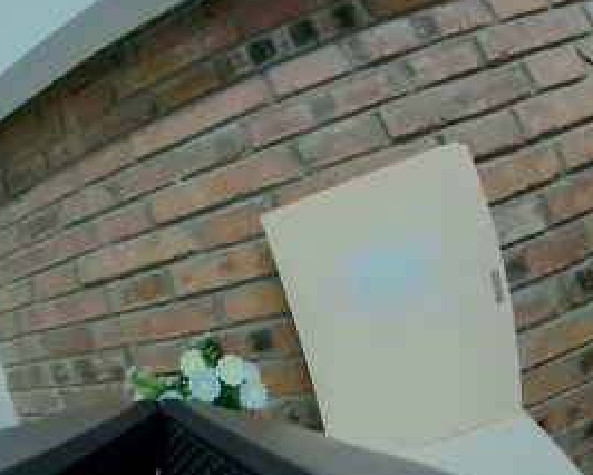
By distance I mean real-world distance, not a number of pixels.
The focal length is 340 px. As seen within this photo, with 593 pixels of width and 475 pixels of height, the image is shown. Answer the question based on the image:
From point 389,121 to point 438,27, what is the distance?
0.164 metres

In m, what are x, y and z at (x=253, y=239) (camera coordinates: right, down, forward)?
(-0.060, 0.003, 0.481)

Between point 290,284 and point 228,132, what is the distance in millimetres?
239

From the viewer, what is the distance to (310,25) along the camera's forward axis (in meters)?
0.472

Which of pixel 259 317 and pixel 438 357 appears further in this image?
pixel 259 317

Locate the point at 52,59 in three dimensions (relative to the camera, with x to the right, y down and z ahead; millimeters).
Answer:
(-352, -287, 389)

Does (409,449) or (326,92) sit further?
(326,92)

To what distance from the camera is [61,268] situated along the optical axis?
19.62 inches

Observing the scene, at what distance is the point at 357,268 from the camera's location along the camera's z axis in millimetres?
394

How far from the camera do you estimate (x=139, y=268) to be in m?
0.490

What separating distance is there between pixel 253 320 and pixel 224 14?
0.472m

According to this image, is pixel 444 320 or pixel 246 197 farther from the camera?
pixel 246 197

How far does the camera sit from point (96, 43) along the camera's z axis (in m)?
0.417

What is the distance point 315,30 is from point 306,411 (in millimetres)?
549

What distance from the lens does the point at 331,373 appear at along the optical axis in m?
0.407

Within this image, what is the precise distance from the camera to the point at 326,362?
1.333 feet

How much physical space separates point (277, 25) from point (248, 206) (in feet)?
0.911

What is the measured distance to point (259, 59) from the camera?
1.565ft

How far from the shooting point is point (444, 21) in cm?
46.3

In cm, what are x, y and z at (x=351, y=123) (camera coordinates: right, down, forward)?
(7.9, -15.3, 47.4)

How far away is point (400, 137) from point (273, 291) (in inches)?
10.64
